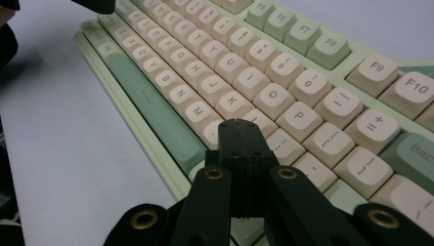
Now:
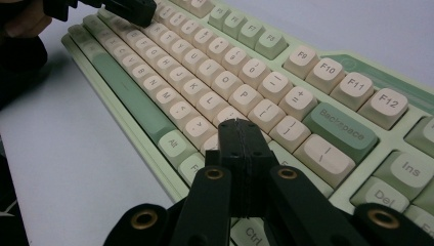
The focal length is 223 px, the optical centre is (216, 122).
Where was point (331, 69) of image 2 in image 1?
[421, 87]
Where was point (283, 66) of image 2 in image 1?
[346, 78]
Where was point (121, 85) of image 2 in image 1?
[142, 95]
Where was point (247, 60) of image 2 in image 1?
[301, 71]
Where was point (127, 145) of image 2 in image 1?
[147, 165]
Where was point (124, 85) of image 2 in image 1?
[145, 95]
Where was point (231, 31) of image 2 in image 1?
[276, 31]
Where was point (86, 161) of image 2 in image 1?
[99, 183]
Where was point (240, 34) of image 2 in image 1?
[287, 36]
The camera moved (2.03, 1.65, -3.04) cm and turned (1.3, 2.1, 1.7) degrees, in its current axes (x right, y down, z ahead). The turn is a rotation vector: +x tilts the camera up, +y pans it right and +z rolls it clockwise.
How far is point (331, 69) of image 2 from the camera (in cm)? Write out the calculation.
Match in image 1: (421, 87)
Lens distortion: small
Corrected for the turn = (421, 87) rotated by (-1.3, -2.1, -1.7) degrees = (405, 87)
Parallax in x = 405 − 331 = 74 px
Pixels from centre = 405 − 216 = 189 px
Depth = (focal length × move right − pixels from centre × move ahead) ÷ parallax = (223 × 2.03 − 189 × (-3.04)) ÷ 74 = (452.69 − (-574.56)) ÷ 74 = 1027.25 ÷ 74 = 13.9 cm
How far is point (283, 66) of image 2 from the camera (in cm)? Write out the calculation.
Match in image 1: (346, 78)
Lens distortion: small
Corrected for the turn = (346, 78) rotated by (-1.3, -2.1, -1.7) degrees = (334, 80)
Parallax in x = 334 − 283 = 51 px
Pixels from centre = 334 − 216 = 118 px
Depth = (focal length × move right − pixels from centre × move ahead) ÷ parallax = (223 × 2.03 − 118 × (-3.04)) ÷ 51 = (452.69 − (-358.72)) ÷ 51 = 811.41 ÷ 51 = 15.9 cm
